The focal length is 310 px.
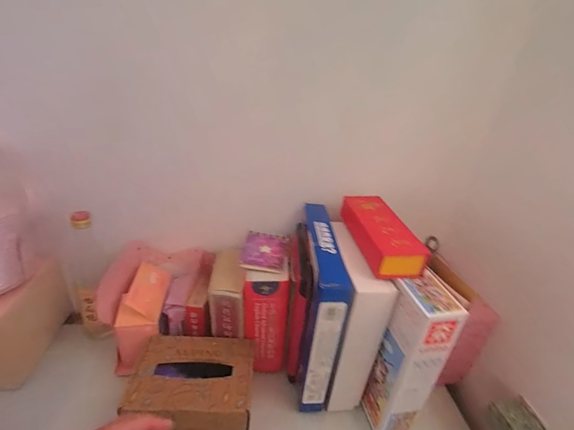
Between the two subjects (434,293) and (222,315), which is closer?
(434,293)

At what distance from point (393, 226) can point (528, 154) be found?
24.1cm

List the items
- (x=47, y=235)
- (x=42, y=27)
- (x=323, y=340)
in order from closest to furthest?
(x=42, y=27), (x=323, y=340), (x=47, y=235)

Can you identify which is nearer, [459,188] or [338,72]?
[338,72]

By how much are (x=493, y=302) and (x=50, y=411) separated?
77.4 centimetres

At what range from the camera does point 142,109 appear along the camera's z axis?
0.405 metres

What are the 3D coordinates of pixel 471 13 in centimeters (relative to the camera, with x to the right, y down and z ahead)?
(21.9, -23.9, 36.3)

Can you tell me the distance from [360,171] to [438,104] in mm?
158

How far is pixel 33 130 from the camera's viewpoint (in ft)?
1.400

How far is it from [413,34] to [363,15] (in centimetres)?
8.8

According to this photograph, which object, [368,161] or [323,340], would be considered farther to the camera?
[368,161]

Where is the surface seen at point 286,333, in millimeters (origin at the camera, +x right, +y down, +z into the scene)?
(-1, 213, 558)

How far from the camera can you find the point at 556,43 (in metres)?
0.392

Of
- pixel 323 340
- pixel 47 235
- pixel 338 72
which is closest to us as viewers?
pixel 338 72

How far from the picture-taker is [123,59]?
12.62 inches

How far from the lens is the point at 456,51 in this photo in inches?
15.77

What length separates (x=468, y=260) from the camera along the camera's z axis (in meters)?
0.562

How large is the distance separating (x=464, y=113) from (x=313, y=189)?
0.880 feet

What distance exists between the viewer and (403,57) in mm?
394

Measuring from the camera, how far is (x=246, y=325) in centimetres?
55.9

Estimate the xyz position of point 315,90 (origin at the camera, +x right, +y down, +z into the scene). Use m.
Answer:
(0.037, -0.162, 0.400)

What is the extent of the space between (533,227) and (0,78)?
29.93 inches

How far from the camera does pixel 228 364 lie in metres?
0.508
